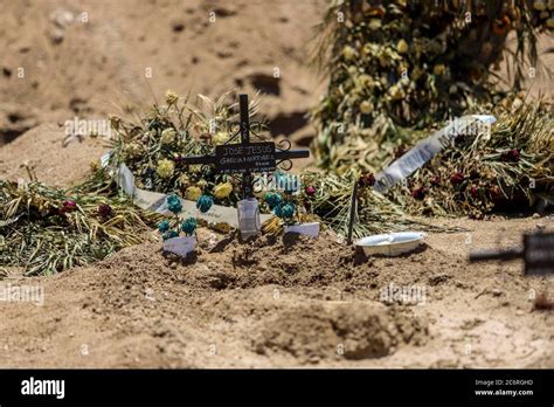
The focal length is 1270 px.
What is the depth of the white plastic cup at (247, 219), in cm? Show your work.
Edge pixels: (245, 198), (248, 239)
Physical size ≈ 24.8 cm
Size in the image = √((248 - 245)² + (239 - 198)²) = 41 px
Depth = focal length × physical size / size in the image = 1270 × 24.8 / 41 = 768.2 cm
